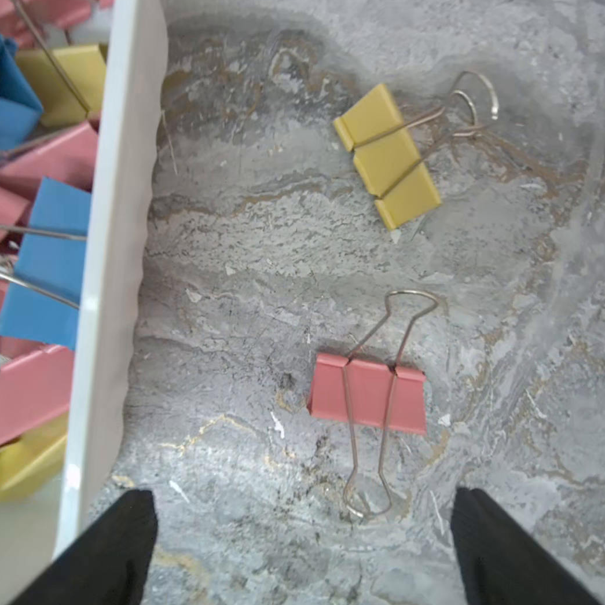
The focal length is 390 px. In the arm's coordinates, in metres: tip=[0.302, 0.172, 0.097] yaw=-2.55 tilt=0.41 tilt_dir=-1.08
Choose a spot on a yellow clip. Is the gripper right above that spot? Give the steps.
Yellow clip: pixel (80, 59)
Where the gripper would land: (300, 391)
Error right in the image ≈ -0.083 m
Error up in the image ≈ 0.126 m
Image right, in the arm's axes = (cos(yaw), sin(yaw)) = (cos(-2.55), sin(-2.55)) = (-0.830, -0.558)
Image up, in the arm's axes = (-sin(yaw), cos(yaw)) = (0.558, -0.830)
Move = error right · image right + error up · image up = -0.083 · (-0.830, -0.558) + 0.126 · (0.558, -0.830) = (0.139, -0.058) m
Goal = tip + move = (0.302, 0.172) + (0.139, -0.058) = (0.441, 0.114) m
Distance to move = √(0.139² + (-0.058)²) = 0.151 m
Lined up (within 0.02 m)? 0.151 ≥ 0.02, so no
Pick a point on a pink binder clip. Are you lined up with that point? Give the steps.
Pink binder clip: pixel (362, 392)
Where the gripper would land: (300, 391)
Error right in the image ≈ 0.027 m
Error up in the image ≈ 0.004 m
Image right, in the arm's axes = (cos(yaw), sin(yaw)) = (cos(-2.55), sin(-2.55)) = (-0.830, -0.558)
Image up, in the arm's axes = (-sin(yaw), cos(yaw)) = (0.558, -0.830)
Move = error right · image right + error up · image up = 0.027 · (-0.830, -0.558) + 0.004 · (0.558, -0.830) = (-0.020, -0.018) m
Goal = tip + move = (0.302, 0.172) + (-0.020, -0.018) = (0.282, 0.154) m
Distance to move = √((-0.020)² + (-0.018)²) = 0.027 m
Lined up (within 0.02 m)? 0.027 ≥ 0.02, so no
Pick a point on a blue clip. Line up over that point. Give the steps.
Blue clip: pixel (34, 317)
Where the gripper would land: (300, 391)
Error right in the image ≈ -0.091 m
Error up in the image ≈ 0.038 m
Image right, in the arm's axes = (cos(yaw), sin(yaw)) = (cos(-2.55), sin(-2.55)) = (-0.830, -0.558)
Image up, in the arm's axes = (-sin(yaw), cos(yaw)) = (0.558, -0.830)
Move = error right · image right + error up · image up = -0.091 · (-0.830, -0.558) + 0.038 · (0.558, -0.830) = (0.097, 0.019) m
Goal = tip + move = (0.302, 0.172) + (0.097, 0.019) = (0.399, 0.191) m
Distance to move = √(0.097² + 0.019²) = 0.099 m
Lined up to begin with (within 0.02 m)? 0.099 ≥ 0.02, so no
